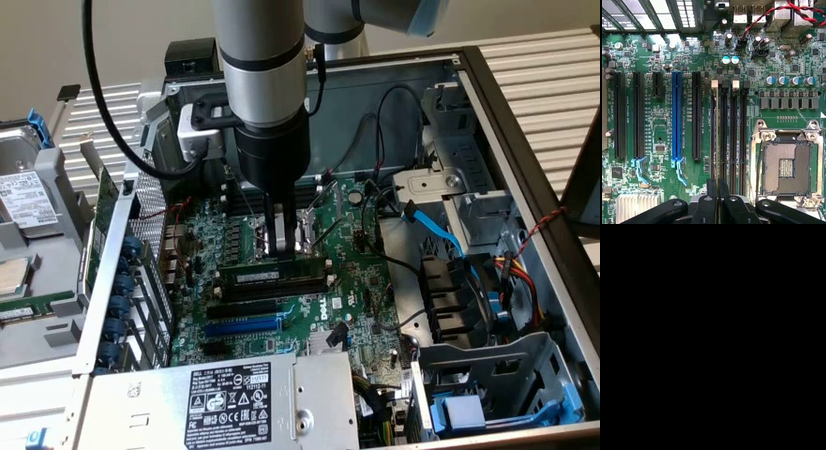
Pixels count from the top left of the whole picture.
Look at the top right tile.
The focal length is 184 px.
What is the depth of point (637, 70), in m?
0.198
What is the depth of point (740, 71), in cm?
19.6
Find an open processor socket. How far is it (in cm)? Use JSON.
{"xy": [785, 168], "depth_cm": 19.6}
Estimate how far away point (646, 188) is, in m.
0.201
